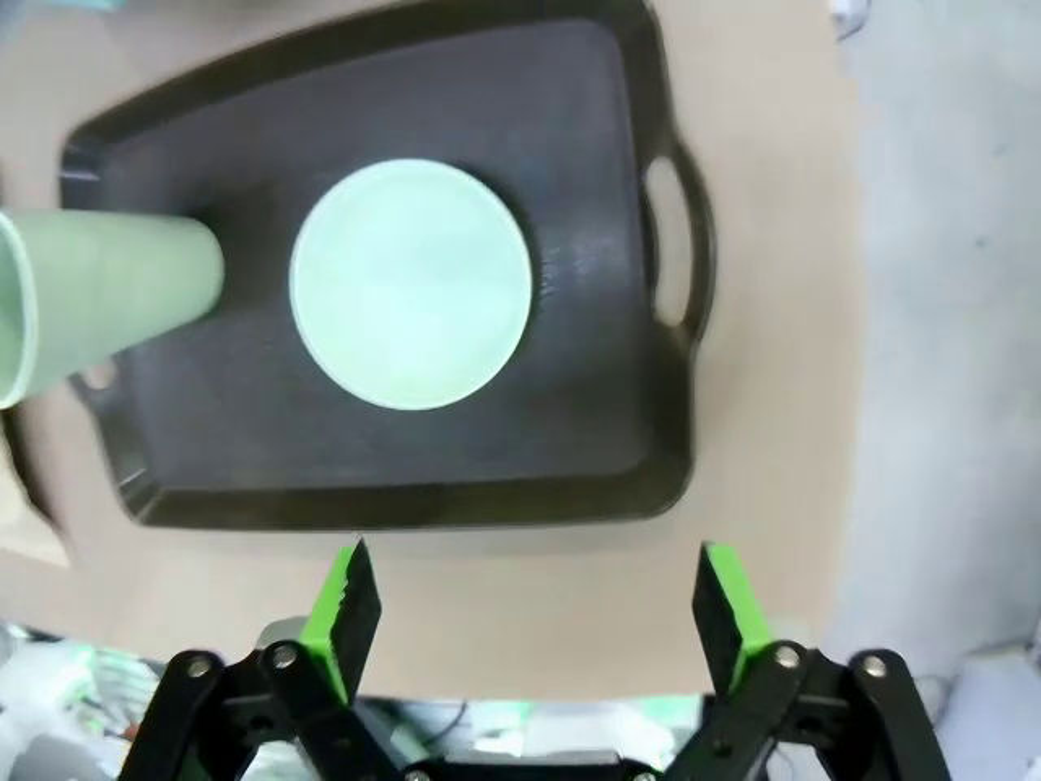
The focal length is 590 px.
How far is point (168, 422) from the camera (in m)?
0.357
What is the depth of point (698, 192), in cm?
25.5
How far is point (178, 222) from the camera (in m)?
0.291
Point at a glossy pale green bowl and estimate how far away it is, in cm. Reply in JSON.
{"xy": [410, 269], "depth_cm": 30.0}
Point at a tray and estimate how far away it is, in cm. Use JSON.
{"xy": [225, 430], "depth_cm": 35.4}
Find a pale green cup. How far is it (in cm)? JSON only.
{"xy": [95, 283], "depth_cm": 20.3}
